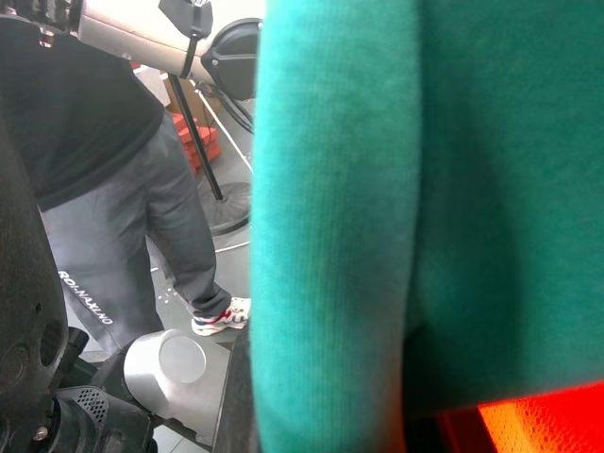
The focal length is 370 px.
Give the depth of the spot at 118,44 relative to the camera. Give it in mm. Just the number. 309
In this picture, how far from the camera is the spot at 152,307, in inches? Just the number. 31.1
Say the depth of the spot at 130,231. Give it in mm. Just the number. 682
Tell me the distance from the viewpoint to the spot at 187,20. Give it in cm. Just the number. 31.0
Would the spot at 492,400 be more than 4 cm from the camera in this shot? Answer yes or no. yes
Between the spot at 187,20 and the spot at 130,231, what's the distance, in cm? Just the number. 46.6
